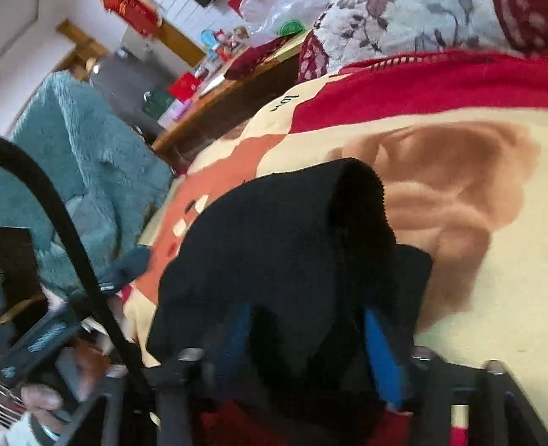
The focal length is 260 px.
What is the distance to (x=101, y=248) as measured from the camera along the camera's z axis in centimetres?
45.8

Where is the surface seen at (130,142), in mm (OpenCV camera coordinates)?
(-317, -178, 492)

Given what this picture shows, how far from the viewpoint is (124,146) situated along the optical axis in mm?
480

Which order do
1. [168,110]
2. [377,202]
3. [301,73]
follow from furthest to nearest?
[168,110] → [301,73] → [377,202]

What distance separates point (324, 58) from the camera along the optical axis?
0.378 meters

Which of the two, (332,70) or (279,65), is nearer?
(332,70)

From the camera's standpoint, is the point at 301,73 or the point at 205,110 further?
the point at 205,110

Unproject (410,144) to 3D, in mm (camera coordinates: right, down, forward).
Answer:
(101, -60, 170)

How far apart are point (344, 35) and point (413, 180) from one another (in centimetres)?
32.1

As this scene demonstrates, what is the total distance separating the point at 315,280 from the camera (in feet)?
0.350

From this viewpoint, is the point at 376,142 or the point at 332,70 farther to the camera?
the point at 332,70

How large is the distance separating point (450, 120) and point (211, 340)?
22.5cm

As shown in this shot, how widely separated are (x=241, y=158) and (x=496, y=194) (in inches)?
11.24

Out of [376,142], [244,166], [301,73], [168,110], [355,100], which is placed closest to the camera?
[376,142]

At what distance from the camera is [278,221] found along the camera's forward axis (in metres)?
0.127

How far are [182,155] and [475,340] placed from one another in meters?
1.573

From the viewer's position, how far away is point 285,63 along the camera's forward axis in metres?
0.642

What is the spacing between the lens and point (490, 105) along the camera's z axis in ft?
0.500

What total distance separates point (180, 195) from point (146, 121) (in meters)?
2.442

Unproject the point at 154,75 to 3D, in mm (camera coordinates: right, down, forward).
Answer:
(-1398, -1672, 2405)

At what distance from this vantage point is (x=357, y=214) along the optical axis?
0.110m

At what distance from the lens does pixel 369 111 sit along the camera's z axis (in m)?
0.241

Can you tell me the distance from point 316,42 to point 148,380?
1.641 ft
